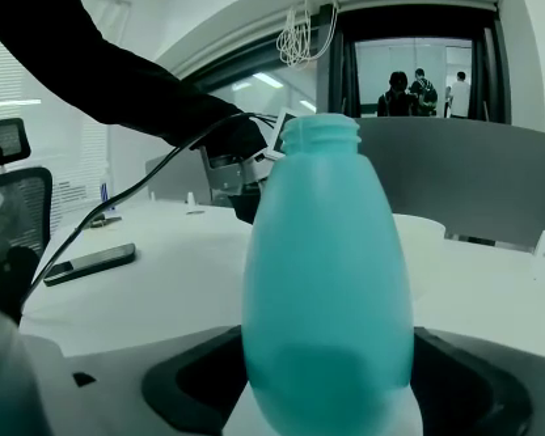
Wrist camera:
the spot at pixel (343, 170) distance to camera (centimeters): 6.3
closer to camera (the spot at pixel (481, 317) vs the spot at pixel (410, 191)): spot at pixel (481, 317)
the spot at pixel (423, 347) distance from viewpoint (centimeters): 4.9
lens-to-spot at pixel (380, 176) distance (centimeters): 37.7
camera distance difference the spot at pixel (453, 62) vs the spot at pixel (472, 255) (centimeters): 38.0
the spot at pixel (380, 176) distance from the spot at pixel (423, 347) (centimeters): 39.8
